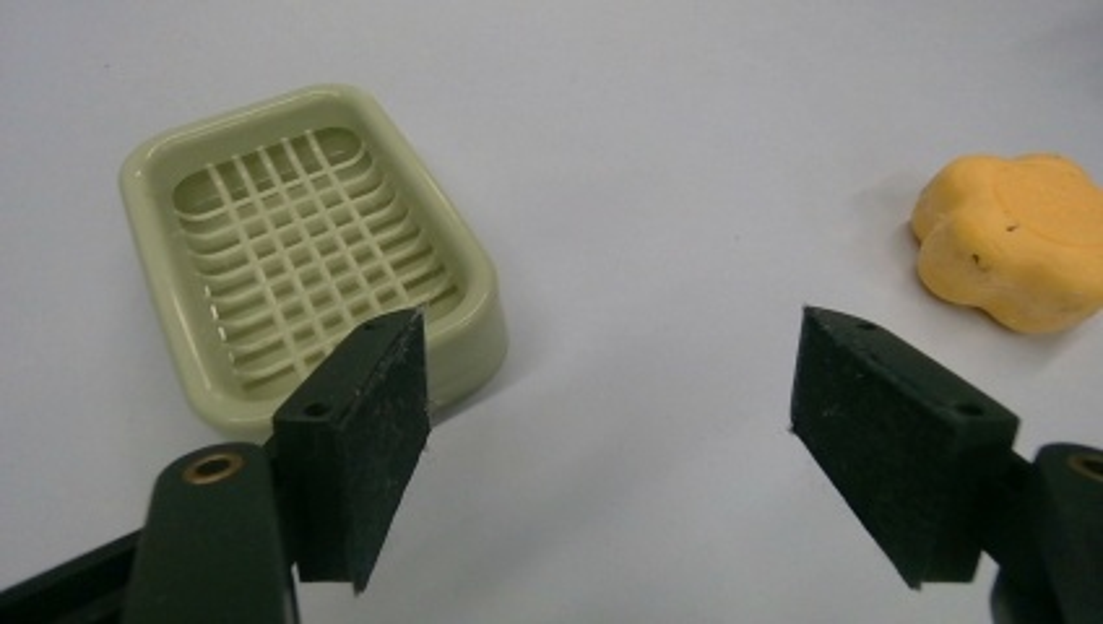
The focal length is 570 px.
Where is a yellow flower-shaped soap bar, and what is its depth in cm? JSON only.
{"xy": [1008, 211], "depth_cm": 17.7}
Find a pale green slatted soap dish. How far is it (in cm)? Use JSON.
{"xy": [305, 235], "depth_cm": 18.2}
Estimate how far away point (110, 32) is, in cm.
26.9
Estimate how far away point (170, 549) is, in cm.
5.4
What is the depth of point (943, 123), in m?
0.25
